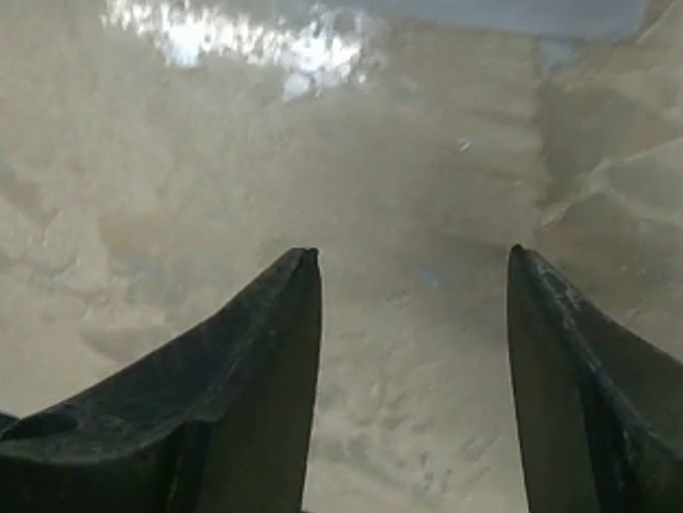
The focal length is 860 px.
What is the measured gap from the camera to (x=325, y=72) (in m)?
0.170

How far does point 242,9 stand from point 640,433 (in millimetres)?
127

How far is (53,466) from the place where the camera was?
0.045 metres

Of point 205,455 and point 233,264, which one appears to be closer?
point 205,455

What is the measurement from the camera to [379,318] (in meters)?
0.189

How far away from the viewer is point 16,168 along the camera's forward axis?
20.2cm

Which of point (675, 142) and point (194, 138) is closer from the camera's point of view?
point (675, 142)

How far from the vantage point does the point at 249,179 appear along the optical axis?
185 millimetres

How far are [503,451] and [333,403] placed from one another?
40mm

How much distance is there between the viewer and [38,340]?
22.1cm

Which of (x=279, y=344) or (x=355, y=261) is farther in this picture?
(x=355, y=261)

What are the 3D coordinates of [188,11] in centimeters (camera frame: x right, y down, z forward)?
(-3.1, -5.0, 17.4)

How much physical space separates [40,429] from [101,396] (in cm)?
1.2

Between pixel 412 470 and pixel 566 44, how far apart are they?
0.344 ft

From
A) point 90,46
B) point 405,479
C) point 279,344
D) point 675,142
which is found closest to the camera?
point 279,344

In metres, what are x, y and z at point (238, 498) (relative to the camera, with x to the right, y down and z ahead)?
(-0.010, 0.023, 0.087)

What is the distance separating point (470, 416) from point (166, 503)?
0.136 metres

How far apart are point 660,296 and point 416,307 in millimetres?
51

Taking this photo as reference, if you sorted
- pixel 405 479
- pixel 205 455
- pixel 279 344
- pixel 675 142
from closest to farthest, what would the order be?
pixel 205 455
pixel 279 344
pixel 675 142
pixel 405 479

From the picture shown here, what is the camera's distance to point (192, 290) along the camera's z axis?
20.1cm

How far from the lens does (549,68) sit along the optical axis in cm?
15.6

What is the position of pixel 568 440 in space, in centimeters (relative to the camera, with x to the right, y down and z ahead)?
(2.4, 1.9, 8.9)

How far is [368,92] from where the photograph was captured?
0.169 meters
